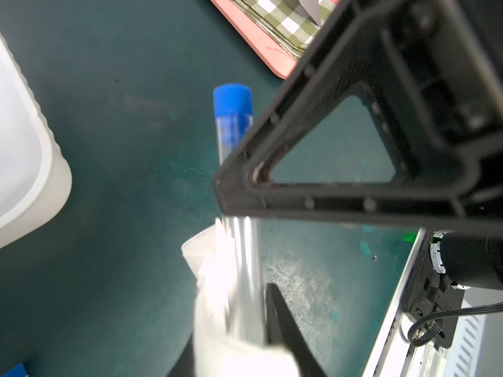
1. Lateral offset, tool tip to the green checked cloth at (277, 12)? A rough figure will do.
About 5 cm to the right, I think.
